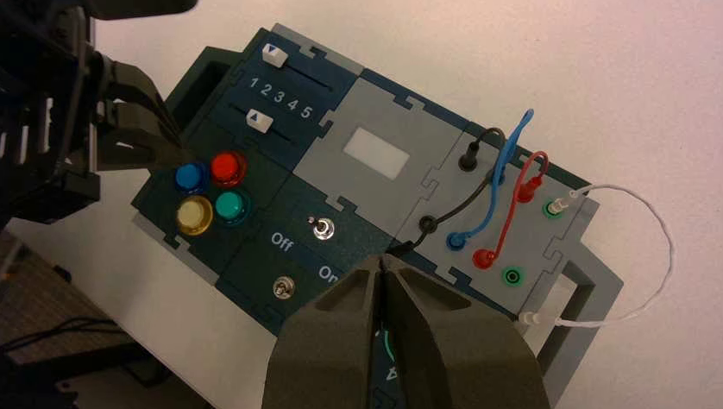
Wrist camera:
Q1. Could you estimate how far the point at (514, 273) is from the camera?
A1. Roughly 9.9 inches.

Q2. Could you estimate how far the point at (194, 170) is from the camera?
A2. Roughly 11.8 inches.

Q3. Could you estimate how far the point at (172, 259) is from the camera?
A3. Roughly 15.2 inches.

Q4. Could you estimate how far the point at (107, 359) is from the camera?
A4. Roughly 21.1 inches.

